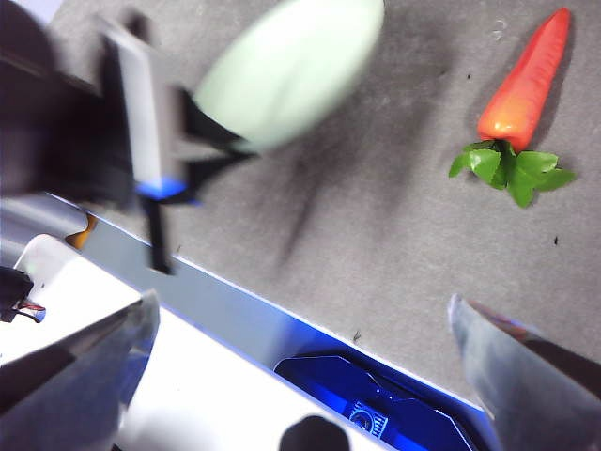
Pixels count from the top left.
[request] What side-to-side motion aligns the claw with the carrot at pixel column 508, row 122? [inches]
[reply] 5.7 inches right.
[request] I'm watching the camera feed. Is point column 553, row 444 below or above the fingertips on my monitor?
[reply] Below.
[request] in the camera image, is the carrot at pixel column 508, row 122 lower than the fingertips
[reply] No.
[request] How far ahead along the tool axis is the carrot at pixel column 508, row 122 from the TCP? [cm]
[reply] 19.9 centimeters.
